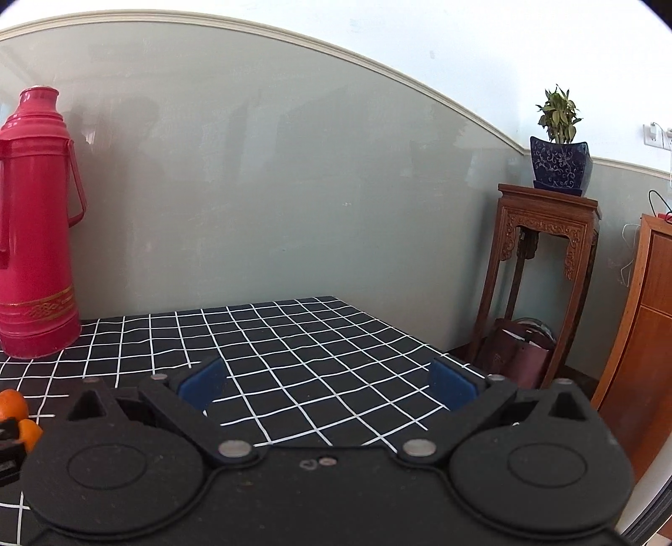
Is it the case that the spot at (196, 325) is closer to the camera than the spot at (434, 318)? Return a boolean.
true

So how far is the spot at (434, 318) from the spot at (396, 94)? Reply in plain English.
In the real scene, the spot at (434, 318) and the spot at (396, 94) are separated by 64.7 cm, point to point.

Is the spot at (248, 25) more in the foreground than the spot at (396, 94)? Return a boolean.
true

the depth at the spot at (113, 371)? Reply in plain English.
The spot at (113, 371) is at a depth of 29.5 cm.

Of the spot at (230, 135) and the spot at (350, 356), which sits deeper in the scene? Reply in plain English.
Between the spot at (350, 356) and the spot at (230, 135), the one that lies farther from the camera is the spot at (230, 135).

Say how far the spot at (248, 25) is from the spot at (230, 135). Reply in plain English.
The actual distance between the spot at (248, 25) and the spot at (230, 135) is close to 23.8 cm.

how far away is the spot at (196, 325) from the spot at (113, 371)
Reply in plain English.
A string stretched from the spot at (113, 371) to the spot at (196, 325) would measure 17.1 cm.

